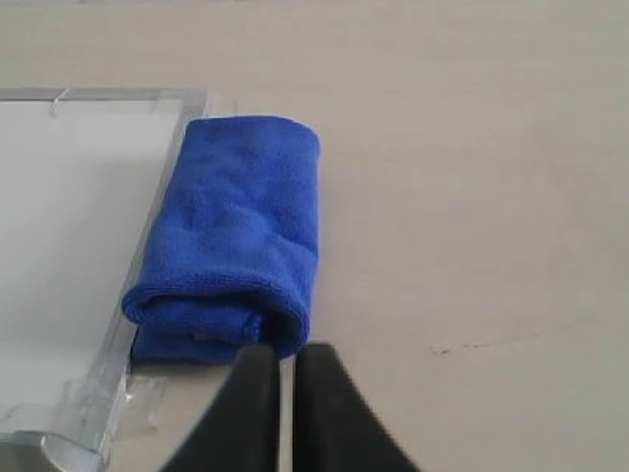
<question>What is the true 3D distance from the blue cloth at 231,236 to the surface at 497,411?
A) 24cm
B) 5cm
C) 14cm
D) 8cm</question>
<answer>C)</answer>
<question>How far does the camera sit from the blue cloth at 231,236?
A) 64cm
B) 36cm</question>
<answer>B)</answer>
<question>Calculate the distance from the surface at 209,362 to the surface at 519,315.
A) 8cm
B) 14cm</question>
<answer>B)</answer>
